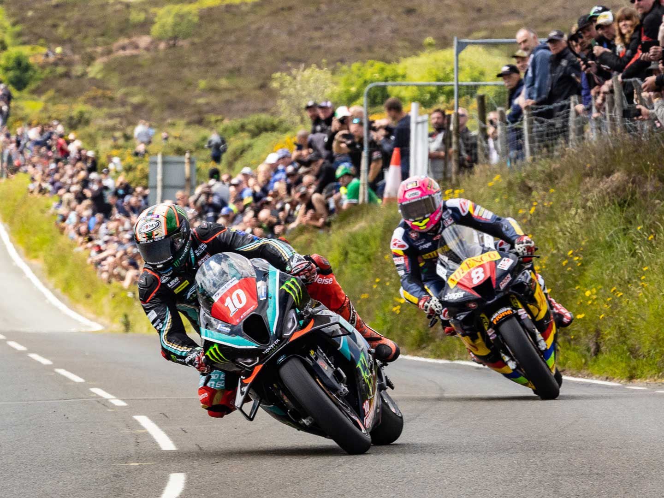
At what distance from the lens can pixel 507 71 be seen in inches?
674

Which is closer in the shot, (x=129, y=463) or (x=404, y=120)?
(x=129, y=463)

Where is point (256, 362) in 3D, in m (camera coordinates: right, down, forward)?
(-0.45, 0.67, 7.39)

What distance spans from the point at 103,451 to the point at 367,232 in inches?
552

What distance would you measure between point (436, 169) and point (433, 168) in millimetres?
71

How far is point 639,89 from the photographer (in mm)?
14125

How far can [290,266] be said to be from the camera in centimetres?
823

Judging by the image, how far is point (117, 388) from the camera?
13828 mm

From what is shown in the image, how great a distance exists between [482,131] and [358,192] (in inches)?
131

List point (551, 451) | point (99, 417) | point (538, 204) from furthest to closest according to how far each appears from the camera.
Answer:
point (538, 204)
point (99, 417)
point (551, 451)

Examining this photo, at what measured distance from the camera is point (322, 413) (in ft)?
23.4

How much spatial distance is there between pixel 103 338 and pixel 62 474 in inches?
682

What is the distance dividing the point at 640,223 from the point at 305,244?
1181 centimetres

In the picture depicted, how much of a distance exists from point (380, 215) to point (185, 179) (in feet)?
43.0

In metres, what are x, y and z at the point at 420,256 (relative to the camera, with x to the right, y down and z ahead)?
(0.81, 0.07, 11.41)

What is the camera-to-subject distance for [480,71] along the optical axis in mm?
25312

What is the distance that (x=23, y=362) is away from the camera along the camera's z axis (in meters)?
17.6

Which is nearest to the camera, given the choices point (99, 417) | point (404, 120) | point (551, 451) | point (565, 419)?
point (551, 451)

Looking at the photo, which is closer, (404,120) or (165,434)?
(165,434)

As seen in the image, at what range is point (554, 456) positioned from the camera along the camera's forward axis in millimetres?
7344

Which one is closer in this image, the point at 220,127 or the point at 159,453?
the point at 159,453

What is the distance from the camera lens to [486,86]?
928 inches

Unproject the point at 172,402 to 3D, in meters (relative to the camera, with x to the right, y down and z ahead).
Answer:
(-1.55, 1.50, 12.09)
